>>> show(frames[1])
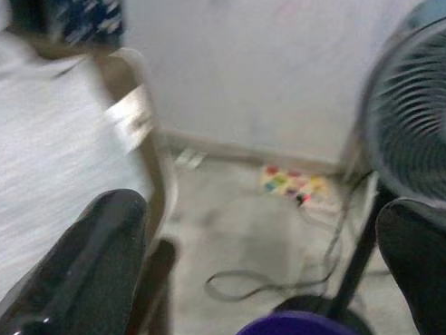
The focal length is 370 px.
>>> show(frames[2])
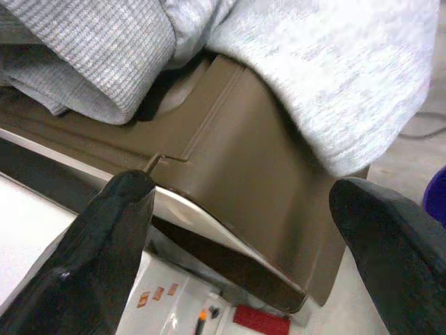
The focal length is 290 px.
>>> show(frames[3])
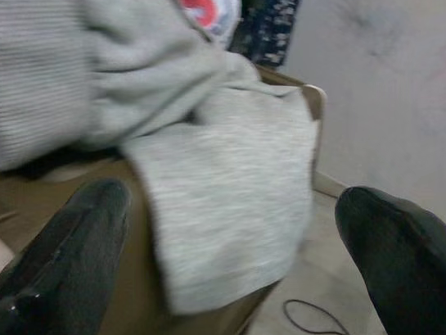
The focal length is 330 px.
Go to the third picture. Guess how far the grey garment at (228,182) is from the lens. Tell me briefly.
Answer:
19.5 centimetres.
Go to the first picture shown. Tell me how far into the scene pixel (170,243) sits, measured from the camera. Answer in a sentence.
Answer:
That's 58.0 centimetres.
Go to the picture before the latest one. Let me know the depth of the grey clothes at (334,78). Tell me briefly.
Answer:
12.1 centimetres.
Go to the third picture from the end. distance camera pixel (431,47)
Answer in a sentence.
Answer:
That's 45.3 centimetres.
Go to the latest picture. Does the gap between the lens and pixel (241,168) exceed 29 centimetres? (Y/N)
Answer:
N
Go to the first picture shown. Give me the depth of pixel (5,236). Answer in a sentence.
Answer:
That's 18.9 centimetres.
